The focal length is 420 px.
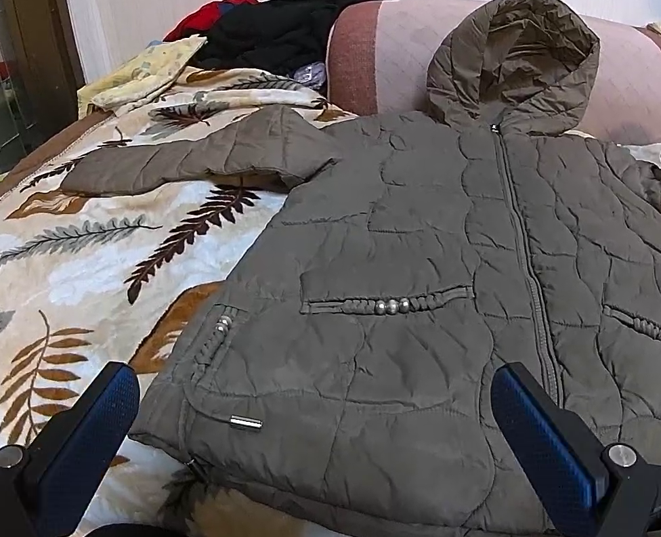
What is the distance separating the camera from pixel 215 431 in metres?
0.247

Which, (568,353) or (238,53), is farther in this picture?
(238,53)

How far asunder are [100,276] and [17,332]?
0.115 m

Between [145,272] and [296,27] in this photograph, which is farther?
[296,27]

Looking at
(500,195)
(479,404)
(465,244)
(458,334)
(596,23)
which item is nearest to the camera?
(479,404)

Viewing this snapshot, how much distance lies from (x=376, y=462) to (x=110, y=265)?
1.155 ft

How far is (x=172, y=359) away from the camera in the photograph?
0.292 m

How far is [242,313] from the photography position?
0.330 m

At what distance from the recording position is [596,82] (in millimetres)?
615

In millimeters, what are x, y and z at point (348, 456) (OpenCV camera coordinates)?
(11, 115, 236)

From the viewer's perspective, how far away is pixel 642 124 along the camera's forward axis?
62.0 centimetres

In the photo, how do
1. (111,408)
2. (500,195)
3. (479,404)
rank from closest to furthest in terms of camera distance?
(111,408) < (479,404) < (500,195)

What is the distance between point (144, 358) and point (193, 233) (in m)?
0.174

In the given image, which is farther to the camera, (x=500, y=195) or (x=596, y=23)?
(x=596, y=23)

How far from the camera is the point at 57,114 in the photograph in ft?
3.439

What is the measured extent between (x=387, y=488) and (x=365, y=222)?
0.264 metres

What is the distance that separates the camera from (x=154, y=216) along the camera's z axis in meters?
0.486

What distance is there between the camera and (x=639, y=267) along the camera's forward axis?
0.344 metres

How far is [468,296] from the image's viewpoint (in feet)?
1.081

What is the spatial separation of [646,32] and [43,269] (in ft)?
4.170

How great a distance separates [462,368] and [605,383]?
113 millimetres

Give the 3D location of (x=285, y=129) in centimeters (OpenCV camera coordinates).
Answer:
(-5.9, -18.2, 52.4)

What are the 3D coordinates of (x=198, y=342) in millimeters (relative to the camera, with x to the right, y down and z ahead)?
(-99, 56, 301)
